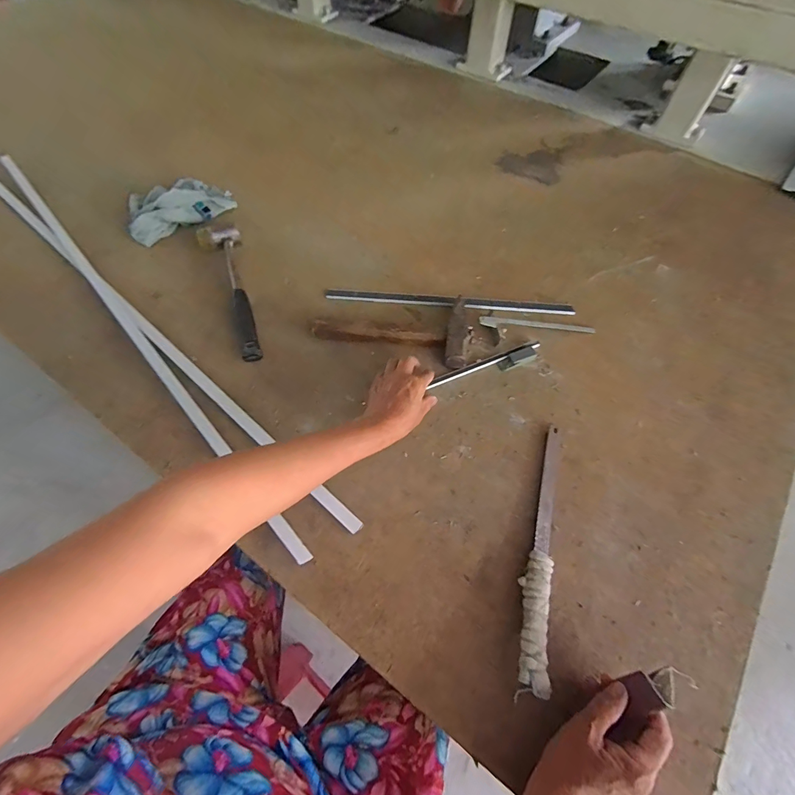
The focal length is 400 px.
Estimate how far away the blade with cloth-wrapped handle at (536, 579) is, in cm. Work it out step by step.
Endpoints: (548, 428), (540, 700)
True size ≈ 32.7 cm
Size in the image = √((548 − 540)² + (700 − 428)²) = 272 px
Distance from the camera = focal length × true size ÷ size in the image = 400 × 32.7 ÷ 272 = 48.1 cm
